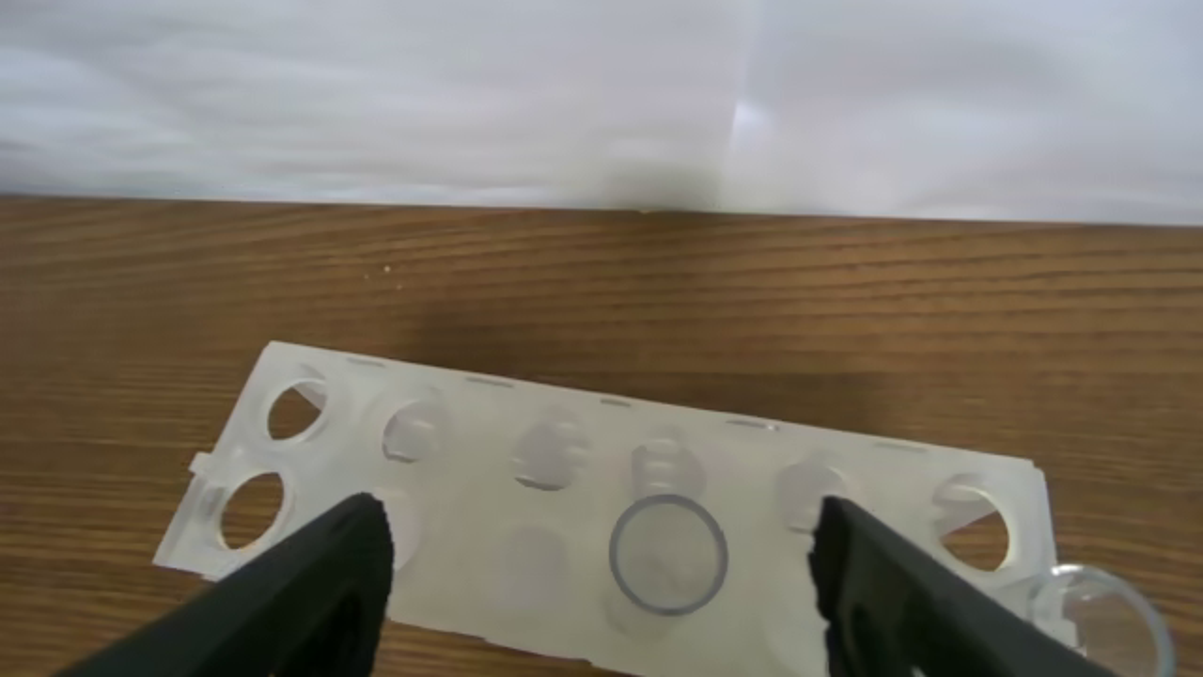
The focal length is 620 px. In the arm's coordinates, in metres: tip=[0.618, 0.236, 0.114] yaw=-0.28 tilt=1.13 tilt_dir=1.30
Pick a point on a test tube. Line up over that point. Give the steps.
Test tube: at (666, 557)
Where the gripper would land: (616, 566)
Gap right in the image ≈ 0.011 m
Gap up in the image ≈ 0.002 m
Image right, in the arm's axes = (cos(yaw), sin(yaw)) = (cos(-0.28), sin(-0.28)) = (0.961, -0.276)
Image up, in the arm's axes = (-sin(yaw), cos(yaw)) = (0.276, 0.961)
Move = gap right × image right + gap up × image up = 0.011 × (0.961, -0.276) + 0.002 × (0.276, 0.961) = (0.011, -0.001) m
New position = tip + move = (0.618, 0.236) + (0.011, -0.001) = (0.629, 0.235) m
Distance to move = √(0.011² + (-0.001)²) = 0.011 m
Already lined up (within 0.02 m)? 0.011 < 0.02, so yes
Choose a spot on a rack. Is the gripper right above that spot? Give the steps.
Rack: at (470, 471)
Where the gripper would land: (616, 566)
Gap right in the image ≈ -0.032 m
Gap up in the image ≈ 0.019 m
Image right, in the arm's axes = (cos(yaw), sin(yaw)) = (cos(-0.28), sin(-0.28)) = (0.961, -0.276)
Image up, in the arm's axes = (-sin(yaw), cos(yaw)) = (0.276, 0.961)
Move = gap right × image right + gap up × image up = -0.032 × (0.961, -0.276) + 0.019 × (0.276, 0.961) = (-0.026, 0.027) m
New position = tip + move = (0.618, 0.236) + (-0.026, 0.027) = (0.592, 0.263) m
Distance to move = √((-0.026)² + 0.027²) = 0.037 m
Lined up (within 0.02 m)? 0.037 ≥ 0.02, so no
